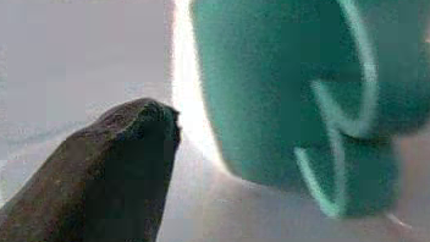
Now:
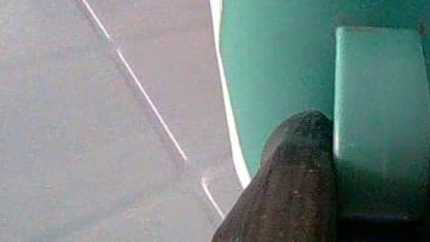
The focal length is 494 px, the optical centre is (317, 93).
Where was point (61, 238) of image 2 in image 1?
out of view
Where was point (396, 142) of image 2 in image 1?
moved
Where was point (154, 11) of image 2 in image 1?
out of view
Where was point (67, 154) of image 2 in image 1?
out of view
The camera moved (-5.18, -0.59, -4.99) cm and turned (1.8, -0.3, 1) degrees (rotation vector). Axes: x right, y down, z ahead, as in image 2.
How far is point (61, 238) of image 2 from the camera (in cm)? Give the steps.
Same point in image 1: out of view, so can't triangulate
Depth: about 17.4 cm
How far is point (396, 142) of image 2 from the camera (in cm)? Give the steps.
Same point in image 1: it moved, so can't triangulate
Depth: about 7.3 cm
